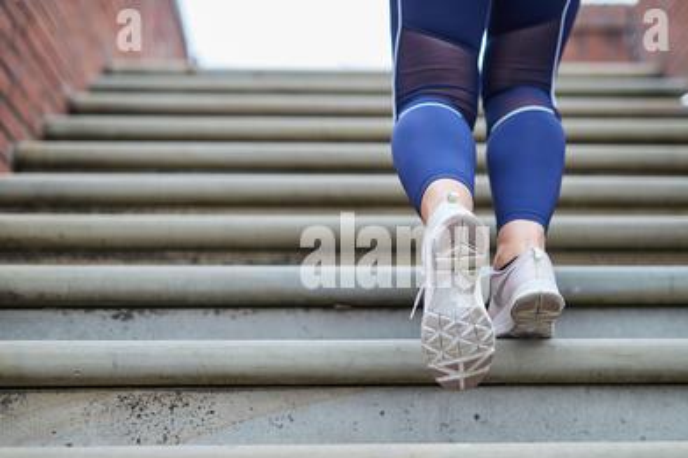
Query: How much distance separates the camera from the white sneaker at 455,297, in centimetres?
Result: Its depth is about 155.6 cm.
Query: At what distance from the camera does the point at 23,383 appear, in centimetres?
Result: Roughly 173.9 cm from the viewpoint.
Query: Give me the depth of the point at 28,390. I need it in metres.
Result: Depth: 1.747 m.
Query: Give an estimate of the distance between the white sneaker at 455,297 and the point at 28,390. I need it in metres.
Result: approx 0.655 m
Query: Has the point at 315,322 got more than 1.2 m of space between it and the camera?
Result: Yes.
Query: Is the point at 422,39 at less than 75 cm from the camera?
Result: No.
